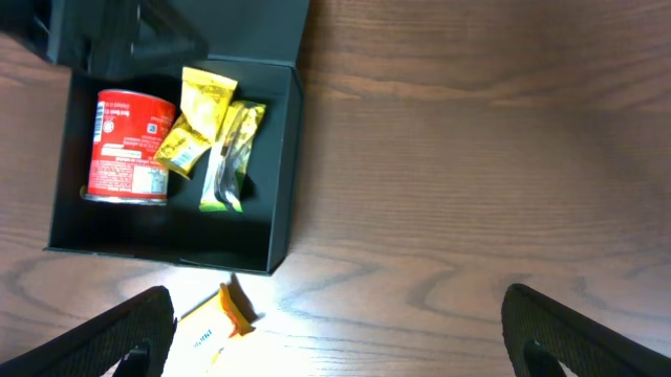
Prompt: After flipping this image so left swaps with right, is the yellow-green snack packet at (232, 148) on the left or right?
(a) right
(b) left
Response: a

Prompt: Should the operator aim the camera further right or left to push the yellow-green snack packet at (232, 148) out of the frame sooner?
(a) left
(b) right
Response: b

